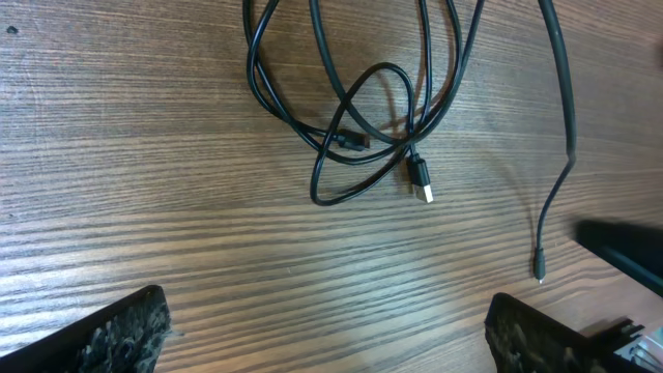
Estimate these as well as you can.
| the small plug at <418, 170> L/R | Right. |
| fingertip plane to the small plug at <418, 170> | 12.9 cm. |
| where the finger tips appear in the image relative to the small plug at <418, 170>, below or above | Below. |
